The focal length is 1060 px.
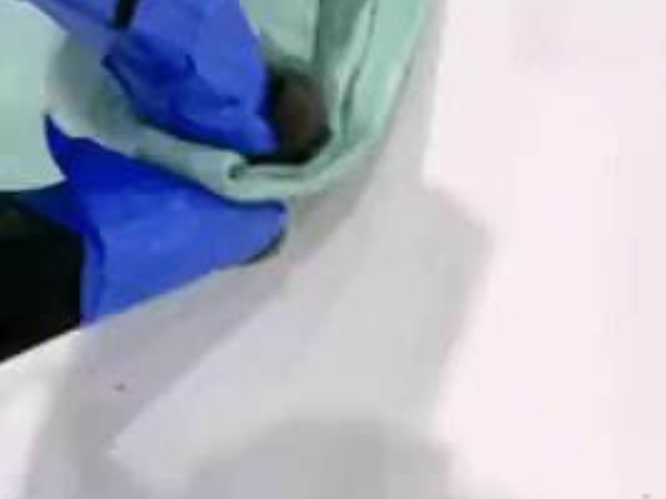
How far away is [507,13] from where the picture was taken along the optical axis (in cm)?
14.2

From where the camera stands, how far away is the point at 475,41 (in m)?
0.144

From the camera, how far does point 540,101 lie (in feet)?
0.455

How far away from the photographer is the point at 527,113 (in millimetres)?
140
